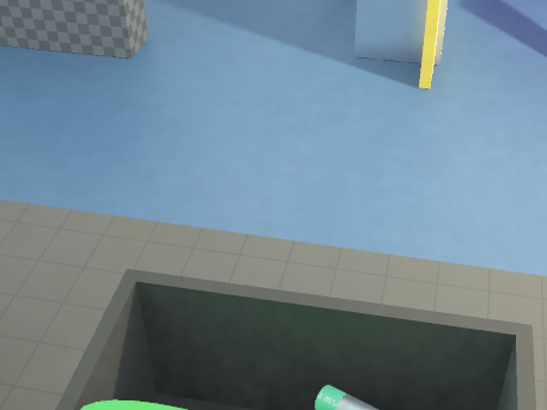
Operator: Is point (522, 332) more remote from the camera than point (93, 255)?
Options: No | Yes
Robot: No
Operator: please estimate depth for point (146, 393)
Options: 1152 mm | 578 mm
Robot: 578 mm
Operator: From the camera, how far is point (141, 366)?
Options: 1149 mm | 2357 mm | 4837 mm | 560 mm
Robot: 560 mm
